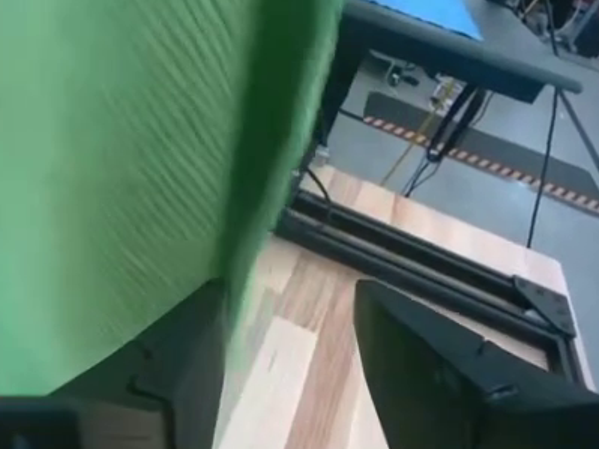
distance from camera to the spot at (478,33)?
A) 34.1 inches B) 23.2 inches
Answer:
A)
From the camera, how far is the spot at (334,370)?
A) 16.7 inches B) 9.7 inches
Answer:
A)
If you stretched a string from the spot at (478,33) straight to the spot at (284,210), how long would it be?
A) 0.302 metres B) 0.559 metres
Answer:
B)
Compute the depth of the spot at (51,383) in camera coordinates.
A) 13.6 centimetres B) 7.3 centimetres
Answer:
A)
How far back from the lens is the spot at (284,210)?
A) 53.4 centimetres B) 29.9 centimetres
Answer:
A)
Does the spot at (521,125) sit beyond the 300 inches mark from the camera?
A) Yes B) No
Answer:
B)
